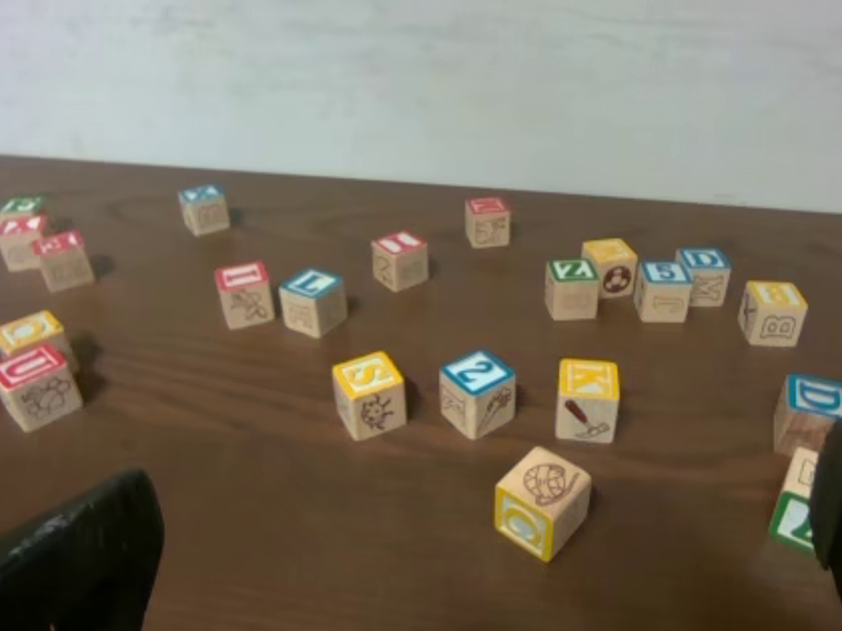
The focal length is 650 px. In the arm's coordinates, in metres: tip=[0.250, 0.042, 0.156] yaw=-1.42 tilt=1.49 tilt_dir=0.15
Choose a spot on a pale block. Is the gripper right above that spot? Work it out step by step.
Pale block: pixel (590, 375)
Going straight down, the gripper lands: below the picture
Error right in the picture ~ 0.051 m
Error up in the picture ~ 0.206 m
Picture right, in the arm's axes = (cos(yaw), sin(yaw)) = (cos(-1.42), sin(-1.42)) = (0.150, -0.989)
Picture up, in the arm's axes = (-sin(yaw), cos(yaw)) = (0.989, 0.150)
Move = error right * picture right + error up * picture up = 0.051 * (0.150, -0.989) + 0.206 * (0.989, 0.150) = (0.211, -0.020) m
New position = tip + move = (0.250, 0.042) + (0.211, -0.020) = (0.461, 0.022) m
Distance to move = sqrt(0.211**2 + (-0.020)**2) = 0.212 m
Lined up (within 0.02 m)? 0.212 >= 0.02, so no
